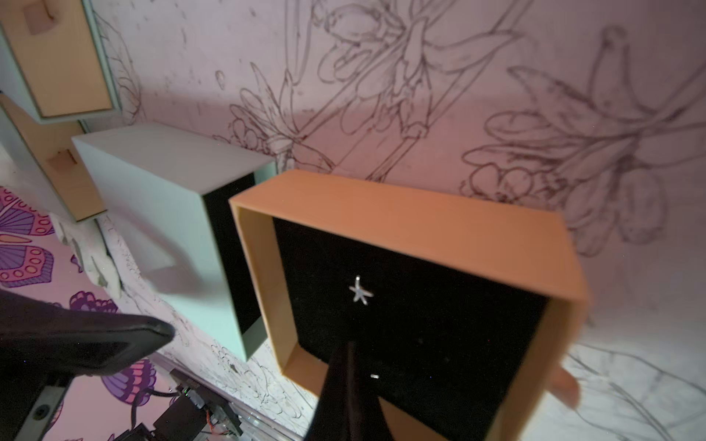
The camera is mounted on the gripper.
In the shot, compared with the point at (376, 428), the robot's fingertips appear higher.
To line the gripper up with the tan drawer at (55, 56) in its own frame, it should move 14 centimeters left and 10 centimeters up.
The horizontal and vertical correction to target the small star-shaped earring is 0 centimeters right and 3 centimeters up.
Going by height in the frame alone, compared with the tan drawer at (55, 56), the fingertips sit lower.
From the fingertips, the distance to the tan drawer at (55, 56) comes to 19 centimeters.
